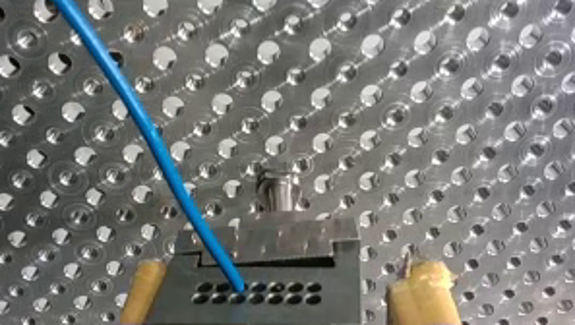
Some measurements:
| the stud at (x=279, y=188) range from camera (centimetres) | 24.6 |
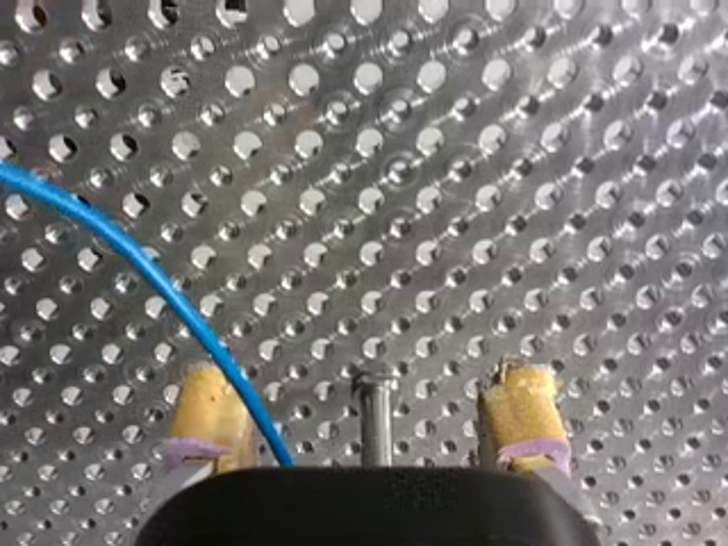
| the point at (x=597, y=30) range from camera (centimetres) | 20.8 |
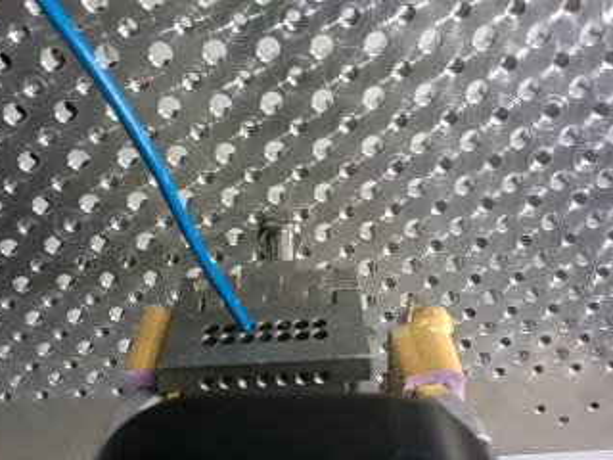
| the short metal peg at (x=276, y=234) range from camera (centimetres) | 24.7 |
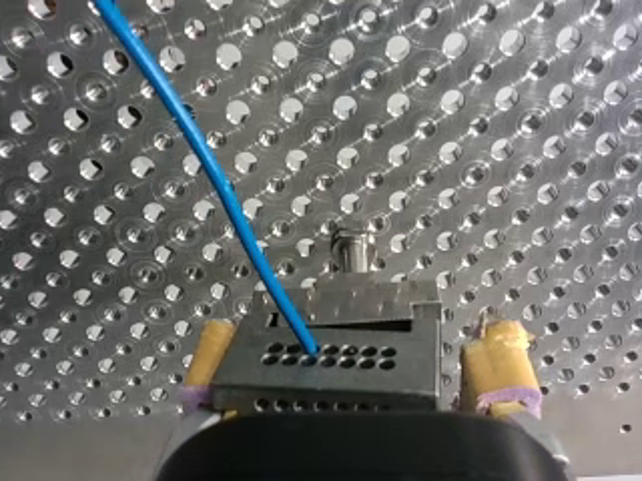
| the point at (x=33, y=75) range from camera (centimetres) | 22.3 |
